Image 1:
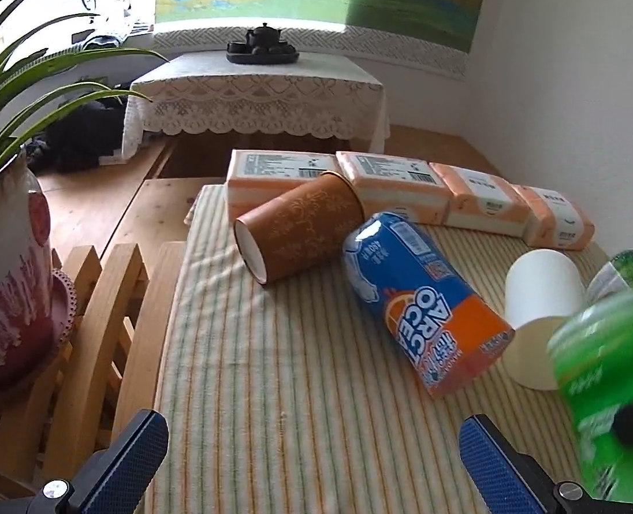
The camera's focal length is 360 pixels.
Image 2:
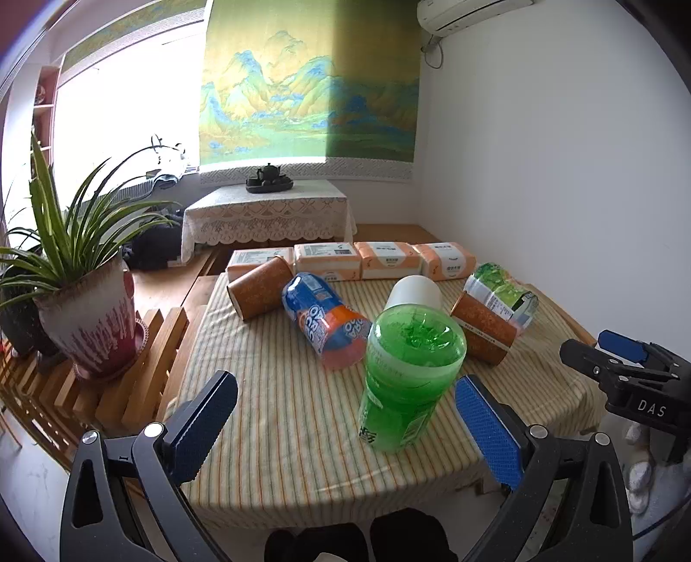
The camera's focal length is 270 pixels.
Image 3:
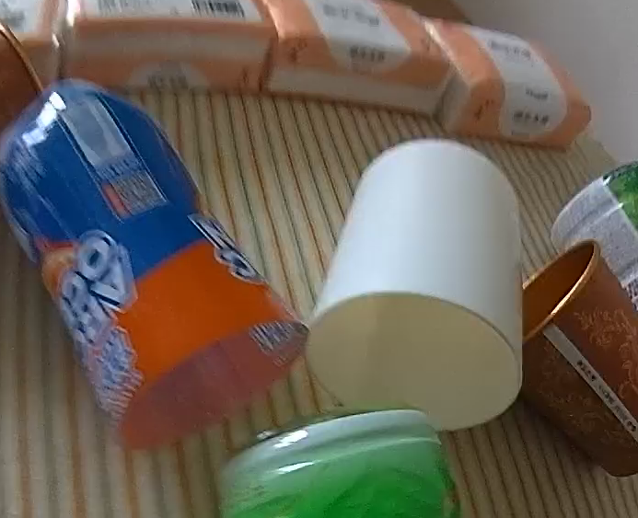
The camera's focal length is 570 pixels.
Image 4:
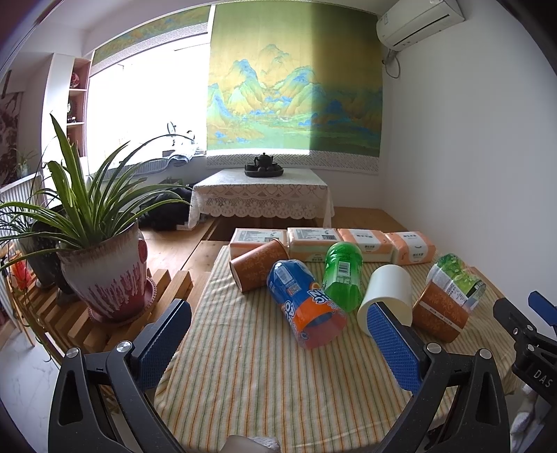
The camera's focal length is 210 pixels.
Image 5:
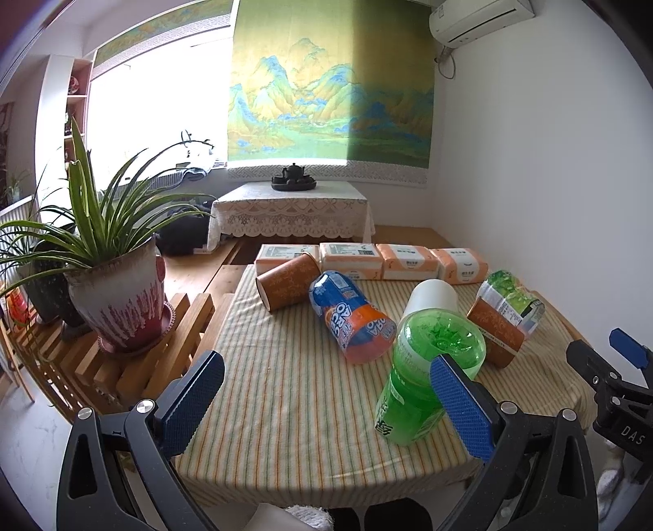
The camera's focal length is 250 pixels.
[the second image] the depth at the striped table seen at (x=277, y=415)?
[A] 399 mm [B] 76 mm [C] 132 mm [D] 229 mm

D

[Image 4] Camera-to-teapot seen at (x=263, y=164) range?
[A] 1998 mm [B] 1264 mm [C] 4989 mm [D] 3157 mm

B

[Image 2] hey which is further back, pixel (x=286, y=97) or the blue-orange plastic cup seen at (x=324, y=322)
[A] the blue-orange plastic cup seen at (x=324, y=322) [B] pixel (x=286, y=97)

B

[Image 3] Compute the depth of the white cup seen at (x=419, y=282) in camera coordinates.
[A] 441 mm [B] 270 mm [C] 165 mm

C

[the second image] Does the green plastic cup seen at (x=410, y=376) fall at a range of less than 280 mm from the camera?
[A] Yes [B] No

A

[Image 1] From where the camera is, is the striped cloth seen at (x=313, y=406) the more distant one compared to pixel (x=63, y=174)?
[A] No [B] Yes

A

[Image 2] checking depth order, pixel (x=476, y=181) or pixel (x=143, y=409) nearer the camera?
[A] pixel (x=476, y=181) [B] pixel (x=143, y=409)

B

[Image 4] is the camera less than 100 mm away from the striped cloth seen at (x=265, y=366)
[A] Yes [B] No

B

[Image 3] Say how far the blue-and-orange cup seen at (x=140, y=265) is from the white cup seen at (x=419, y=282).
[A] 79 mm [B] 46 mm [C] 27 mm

A

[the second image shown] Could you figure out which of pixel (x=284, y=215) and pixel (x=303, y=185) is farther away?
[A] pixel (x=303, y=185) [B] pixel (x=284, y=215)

A

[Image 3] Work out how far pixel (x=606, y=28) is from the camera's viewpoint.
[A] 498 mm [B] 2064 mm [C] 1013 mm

C

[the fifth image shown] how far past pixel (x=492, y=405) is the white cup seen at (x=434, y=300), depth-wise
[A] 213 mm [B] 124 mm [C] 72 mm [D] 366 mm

A

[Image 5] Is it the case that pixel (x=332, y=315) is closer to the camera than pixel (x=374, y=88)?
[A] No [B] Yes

B

